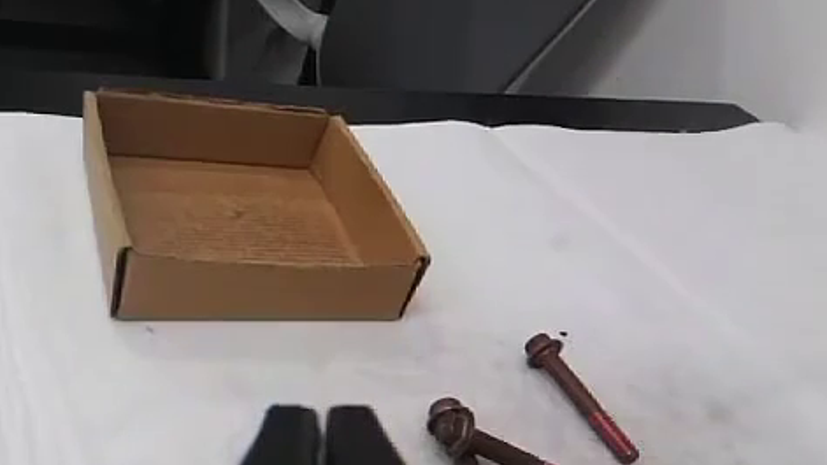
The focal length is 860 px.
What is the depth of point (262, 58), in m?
1.949
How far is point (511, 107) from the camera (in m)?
0.754
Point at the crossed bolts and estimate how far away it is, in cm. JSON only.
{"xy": [490, 457], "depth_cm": 36.4}
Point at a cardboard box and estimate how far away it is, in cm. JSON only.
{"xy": [262, 285], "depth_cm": 40.4}
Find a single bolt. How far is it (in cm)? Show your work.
Position in the image: (583, 399)
Opposite edges: (530, 338), (638, 453)
Size in pixels = √((638 − 530)² + (453 − 338)²) = 158 px
True size ≈ 7.2 cm
Distance from the camera = focal length × true size ÷ size in pixels = 860 × 7.2 ÷ 158 = 39.2 cm
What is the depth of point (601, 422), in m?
0.411
